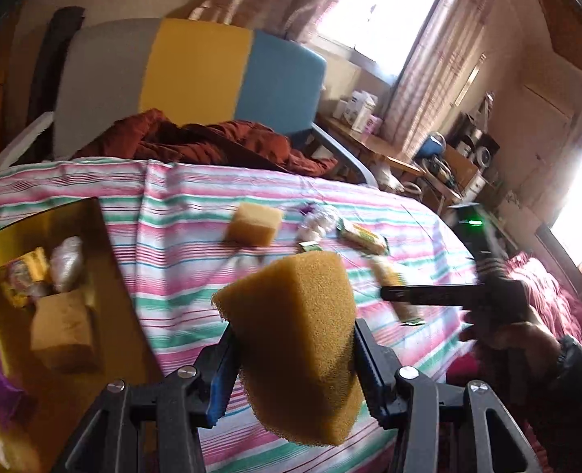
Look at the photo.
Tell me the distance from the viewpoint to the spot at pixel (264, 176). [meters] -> It's about 0.51 meters away.
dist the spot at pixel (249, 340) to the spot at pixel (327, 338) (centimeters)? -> I'd say 3 centimeters.
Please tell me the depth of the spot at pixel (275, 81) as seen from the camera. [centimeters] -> Somewhere near 89 centimeters.
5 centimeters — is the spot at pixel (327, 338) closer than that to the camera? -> No.
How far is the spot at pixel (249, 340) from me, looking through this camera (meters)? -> I'd say 0.09 meters.
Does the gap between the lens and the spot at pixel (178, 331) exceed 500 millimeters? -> No.
